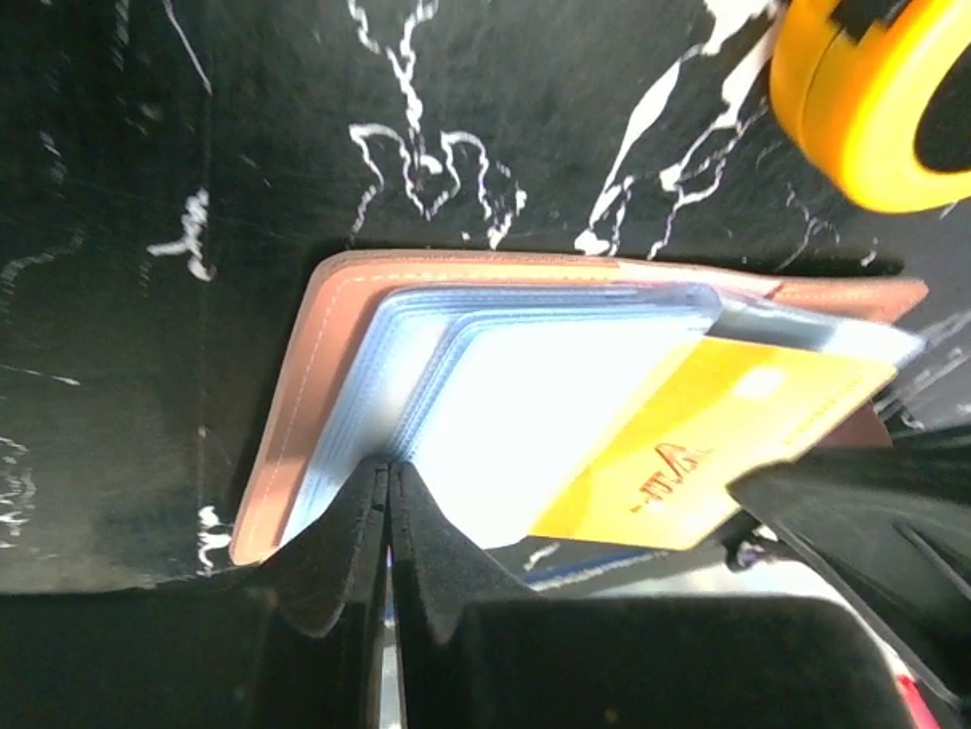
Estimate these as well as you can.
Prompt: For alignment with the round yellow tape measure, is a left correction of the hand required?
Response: No.

